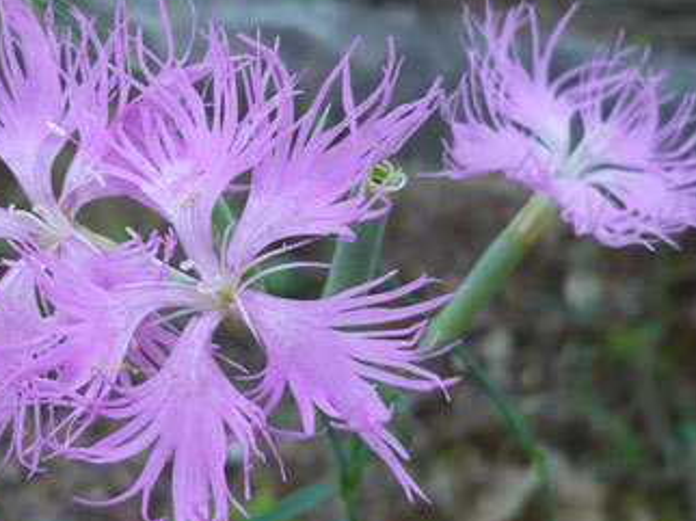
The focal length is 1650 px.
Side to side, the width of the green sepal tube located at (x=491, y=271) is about 4 millimeters.
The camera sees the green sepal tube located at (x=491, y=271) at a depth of 217 millimeters.
